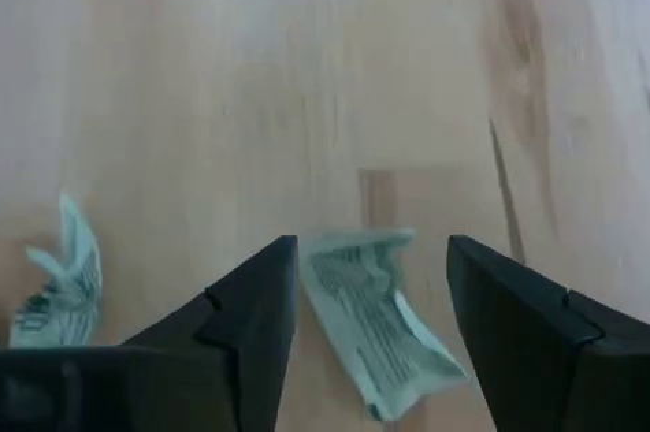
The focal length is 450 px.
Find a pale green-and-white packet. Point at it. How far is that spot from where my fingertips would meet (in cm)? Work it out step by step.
Where the fingertips would meet: pixel (385, 260), depth: about 10.9 cm
Pale green-and-white packet: pixel (400, 364), depth: about 11.9 cm
Ahead = object depth - fingertip depth = 11.9 - 10.9 = 1.0 cm
Right of the fingertips: about 0.5 cm
Down from the fingertips: about 3.0 cm
Distance = sqrt(ahead^2 + right^2 + down^2) = sqrt(1.0^2 + 0.5^2 + 3.0^2) = 3.2 cm
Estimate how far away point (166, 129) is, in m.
0.14
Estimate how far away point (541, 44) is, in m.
0.15
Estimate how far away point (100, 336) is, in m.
0.12
